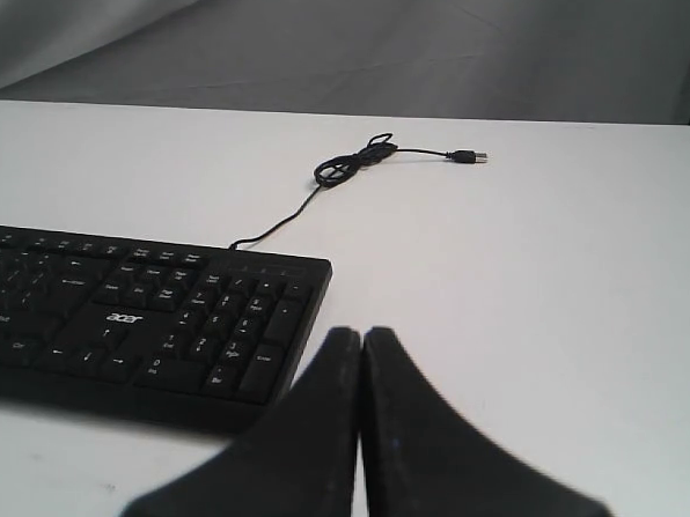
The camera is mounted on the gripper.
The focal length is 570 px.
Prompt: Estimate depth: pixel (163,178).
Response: 0.54 m

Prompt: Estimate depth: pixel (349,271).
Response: 0.41 m

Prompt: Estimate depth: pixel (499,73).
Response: 0.93 m

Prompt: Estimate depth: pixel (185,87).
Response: 1.04 m

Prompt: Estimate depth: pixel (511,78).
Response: 0.93 m

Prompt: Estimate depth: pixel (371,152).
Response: 0.56 m

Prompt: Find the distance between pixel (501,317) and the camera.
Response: 0.37 m

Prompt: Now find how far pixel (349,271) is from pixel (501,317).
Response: 0.11 m

